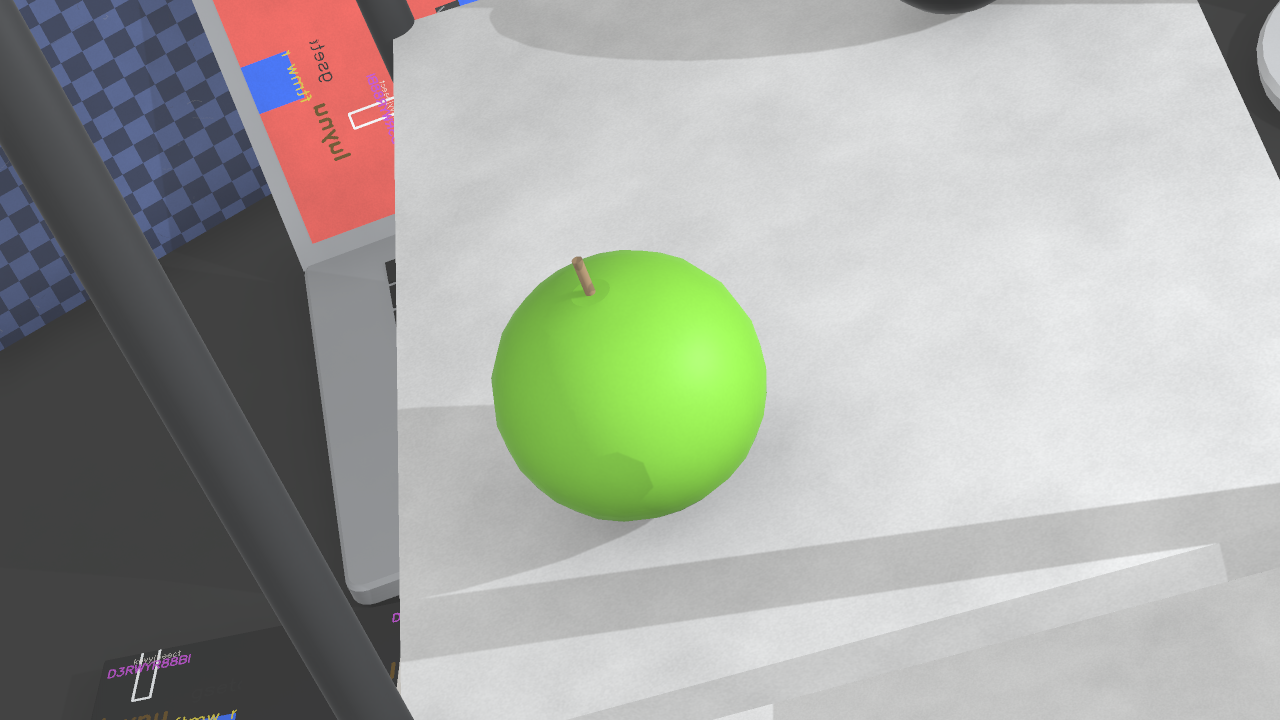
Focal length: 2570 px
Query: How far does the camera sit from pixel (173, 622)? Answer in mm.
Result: 1080 millimeters
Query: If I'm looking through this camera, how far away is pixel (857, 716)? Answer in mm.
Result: 914 millimeters
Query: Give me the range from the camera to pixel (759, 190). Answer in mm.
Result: 705 millimeters
